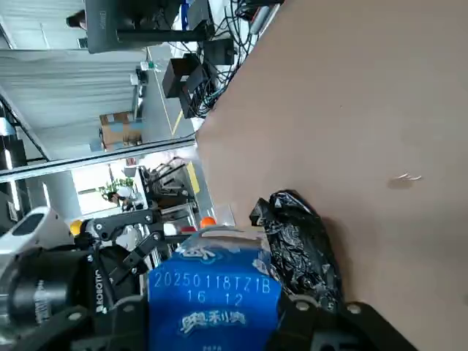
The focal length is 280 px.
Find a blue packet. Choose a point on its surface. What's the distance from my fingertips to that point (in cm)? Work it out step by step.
Where the fingertips would meet: at (219, 275), depth ~ 15.6 cm
Blue packet: at (213, 295), depth ~ 11.7 cm
Forward = object depth - fingertip depth = 11.7 - 15.6 = -3.9 cm
Right of the fingertips ~ 0.0 cm
Down from the fingertips ~ -0.5 cm
Total distance = sqrt(forward**2 + right**2 + down**2) = sqrt((-3.9)**2 + 0.0**2 + (-0.5)**2) = 3.9 cm
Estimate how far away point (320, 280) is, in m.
0.753
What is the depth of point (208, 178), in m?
1.433
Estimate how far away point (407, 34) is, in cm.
44.4
